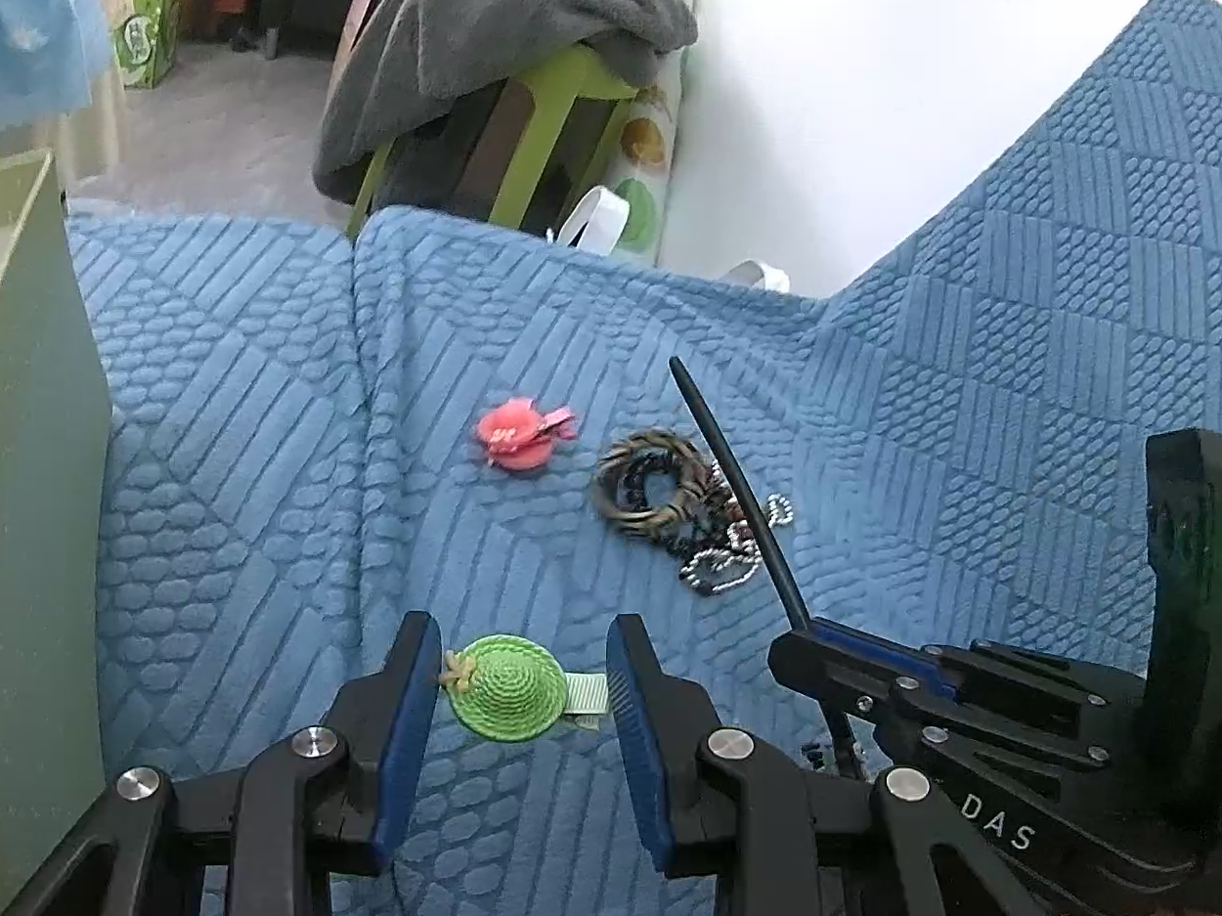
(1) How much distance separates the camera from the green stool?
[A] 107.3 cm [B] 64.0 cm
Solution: B
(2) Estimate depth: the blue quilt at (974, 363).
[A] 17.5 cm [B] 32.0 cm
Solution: B
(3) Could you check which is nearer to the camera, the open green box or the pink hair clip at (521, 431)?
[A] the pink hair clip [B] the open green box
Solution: B
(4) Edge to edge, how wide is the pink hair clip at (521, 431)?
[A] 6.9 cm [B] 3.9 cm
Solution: B
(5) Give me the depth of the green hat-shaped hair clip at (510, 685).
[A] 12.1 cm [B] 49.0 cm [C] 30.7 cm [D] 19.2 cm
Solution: A
